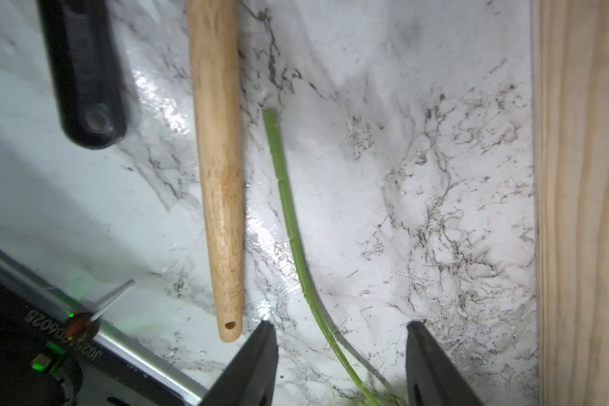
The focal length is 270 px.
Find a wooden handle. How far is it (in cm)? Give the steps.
Pixel: (218, 142)
Endpoints: (196, 137), (241, 135)
Apparent size = √((241 - 196)² + (137 - 135)²) = 45 px
Actual size ≈ 1.7 cm
Depth = focal length · actual size / apparent size = 270 · 1.7 / 45 = 10.2 cm
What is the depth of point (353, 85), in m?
0.127
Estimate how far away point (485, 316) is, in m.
0.226
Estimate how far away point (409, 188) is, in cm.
15.7
